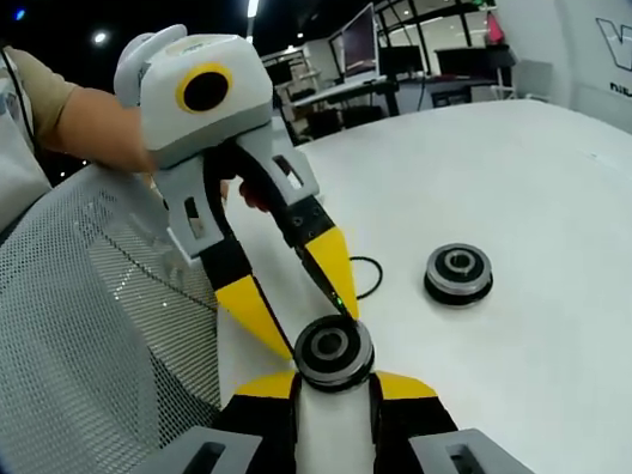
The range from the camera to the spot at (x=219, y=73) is 10.0cm.
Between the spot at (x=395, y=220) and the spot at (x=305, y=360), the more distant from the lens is the spot at (x=395, y=220).
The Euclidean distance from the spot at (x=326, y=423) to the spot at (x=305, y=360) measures 3.6cm.
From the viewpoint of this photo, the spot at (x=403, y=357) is 12.0cm away.
